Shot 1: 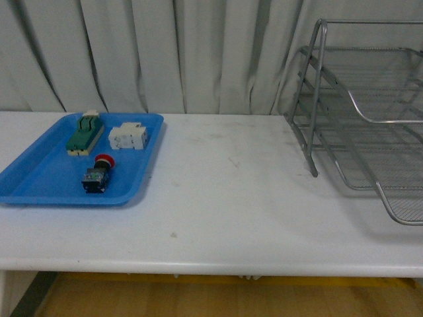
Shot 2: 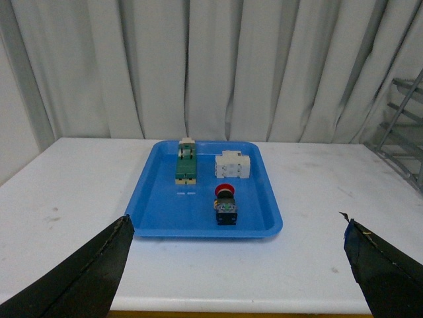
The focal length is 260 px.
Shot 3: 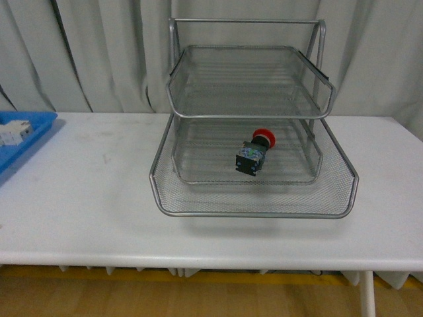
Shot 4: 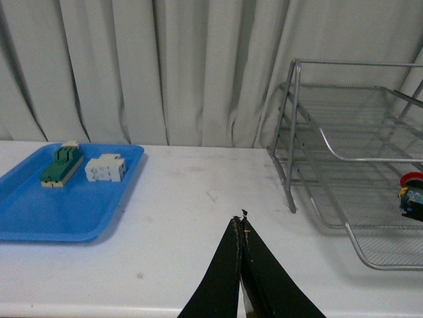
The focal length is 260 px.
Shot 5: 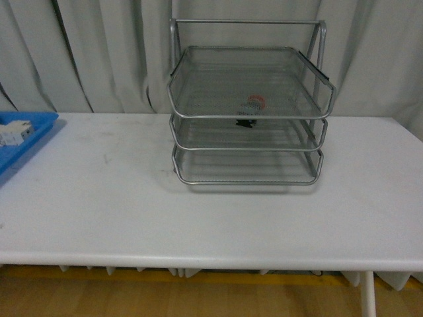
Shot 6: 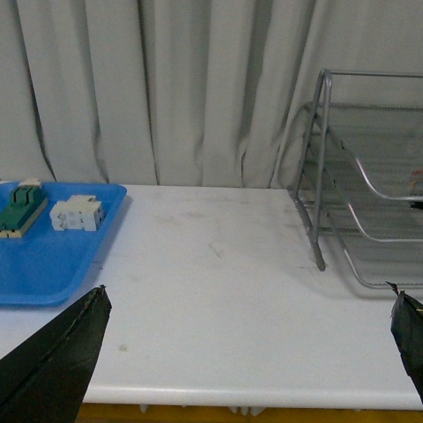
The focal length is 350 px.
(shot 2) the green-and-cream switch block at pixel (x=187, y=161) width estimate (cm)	4.3
